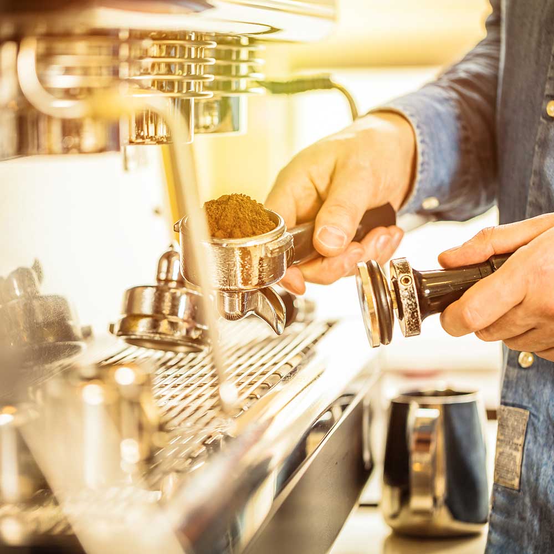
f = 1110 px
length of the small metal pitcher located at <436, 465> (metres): 0.110
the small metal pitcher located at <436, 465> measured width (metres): 0.076
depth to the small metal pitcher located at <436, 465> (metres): 0.831
